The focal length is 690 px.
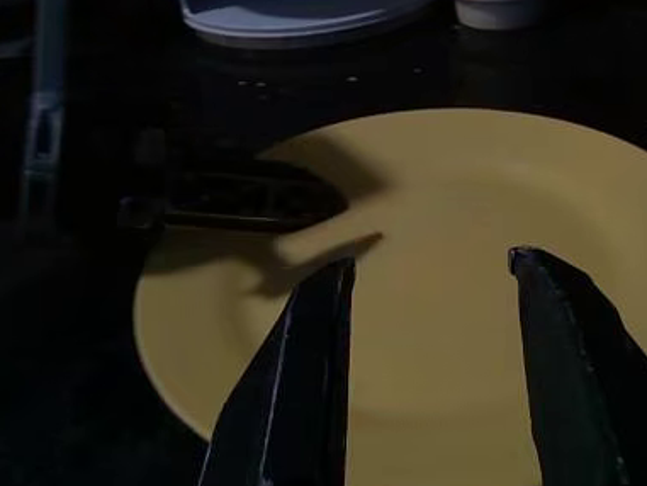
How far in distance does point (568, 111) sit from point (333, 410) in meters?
0.34

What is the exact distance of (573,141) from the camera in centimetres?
30.2

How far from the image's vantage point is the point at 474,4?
0.48 metres

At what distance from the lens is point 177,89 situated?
0.47 meters

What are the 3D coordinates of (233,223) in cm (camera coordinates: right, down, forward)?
(-3.7, -0.9, 28.5)

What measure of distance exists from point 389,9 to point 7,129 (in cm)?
33.5

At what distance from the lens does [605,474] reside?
67 mm

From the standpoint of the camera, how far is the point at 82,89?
25.1 centimetres

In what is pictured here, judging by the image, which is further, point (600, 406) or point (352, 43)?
point (352, 43)

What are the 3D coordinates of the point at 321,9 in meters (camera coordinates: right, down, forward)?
(-0.002, -0.181, 0.513)

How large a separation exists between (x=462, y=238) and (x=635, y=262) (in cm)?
6.8

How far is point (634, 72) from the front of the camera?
1.311 ft

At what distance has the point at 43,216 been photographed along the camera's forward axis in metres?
0.25

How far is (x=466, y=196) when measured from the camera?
0.30 m

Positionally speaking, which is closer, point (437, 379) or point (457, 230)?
point (437, 379)

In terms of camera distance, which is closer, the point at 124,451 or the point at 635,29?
the point at 124,451

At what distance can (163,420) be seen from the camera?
0.755ft

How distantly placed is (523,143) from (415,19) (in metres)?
0.25

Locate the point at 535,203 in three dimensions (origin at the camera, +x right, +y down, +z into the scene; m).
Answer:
(0.092, -0.018, 0.290)

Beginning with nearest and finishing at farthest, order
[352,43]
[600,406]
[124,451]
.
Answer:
1. [600,406]
2. [124,451]
3. [352,43]

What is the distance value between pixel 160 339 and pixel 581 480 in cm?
18.4

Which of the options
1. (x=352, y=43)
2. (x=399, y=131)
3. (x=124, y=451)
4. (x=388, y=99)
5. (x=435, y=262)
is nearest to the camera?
(x=124, y=451)
